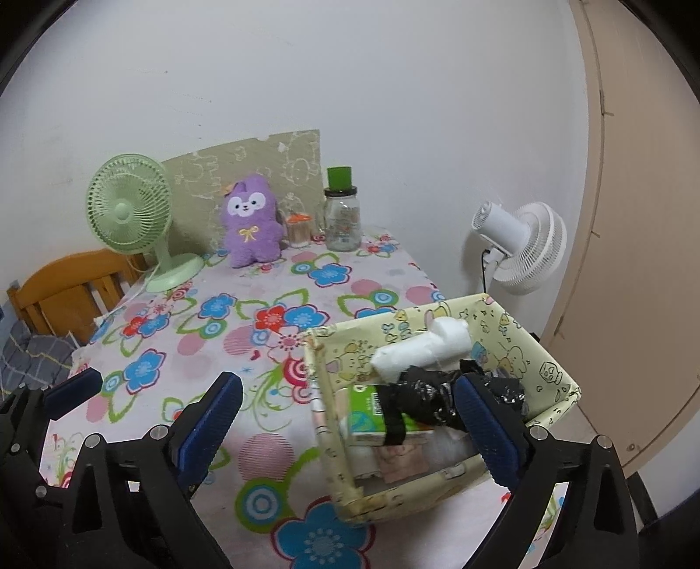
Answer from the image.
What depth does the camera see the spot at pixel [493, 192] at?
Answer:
725 millimeters
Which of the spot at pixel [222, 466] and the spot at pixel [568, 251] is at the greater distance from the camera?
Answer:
The spot at pixel [568, 251]
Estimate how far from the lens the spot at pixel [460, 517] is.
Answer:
157 millimeters
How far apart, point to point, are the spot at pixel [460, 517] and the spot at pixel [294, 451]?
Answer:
168 millimeters
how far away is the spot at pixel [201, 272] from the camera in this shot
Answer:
575 millimeters
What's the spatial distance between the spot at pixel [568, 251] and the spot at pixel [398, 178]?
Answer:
878 millimeters
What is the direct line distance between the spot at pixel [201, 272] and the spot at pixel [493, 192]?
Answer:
878 millimeters
